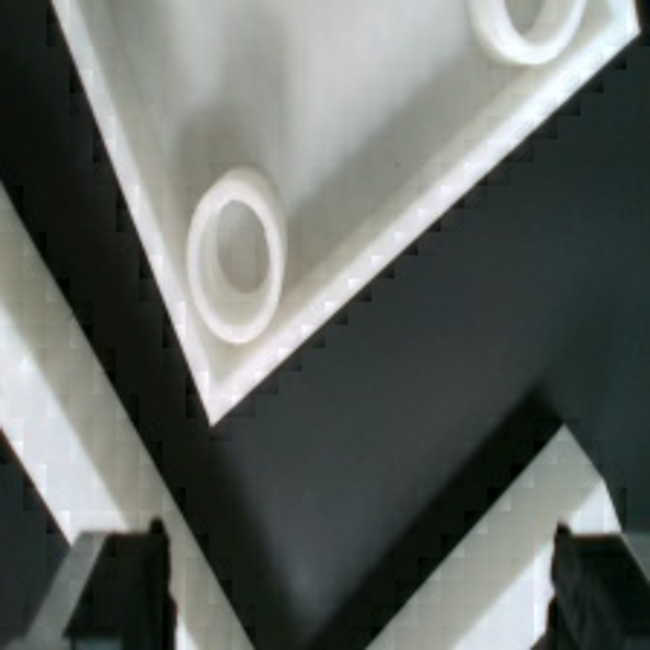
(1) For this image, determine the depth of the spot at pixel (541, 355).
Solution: 19.7 cm
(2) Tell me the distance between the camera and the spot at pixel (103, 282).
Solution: 18.3 cm
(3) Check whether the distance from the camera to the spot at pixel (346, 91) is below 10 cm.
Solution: No
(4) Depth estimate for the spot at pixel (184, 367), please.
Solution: 19.0 cm
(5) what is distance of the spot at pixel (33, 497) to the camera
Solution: 19.9 cm
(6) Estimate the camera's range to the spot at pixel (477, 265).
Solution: 18.9 cm
